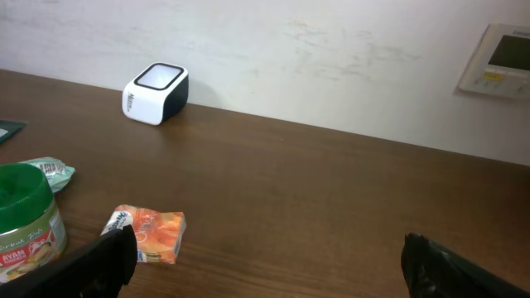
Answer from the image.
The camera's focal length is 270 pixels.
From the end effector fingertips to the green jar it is 0.223 meters.
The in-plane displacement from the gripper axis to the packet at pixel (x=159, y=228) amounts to 0.107 meters to the left and 0.118 meters down.
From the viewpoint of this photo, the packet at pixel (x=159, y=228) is 0.275 meters away.
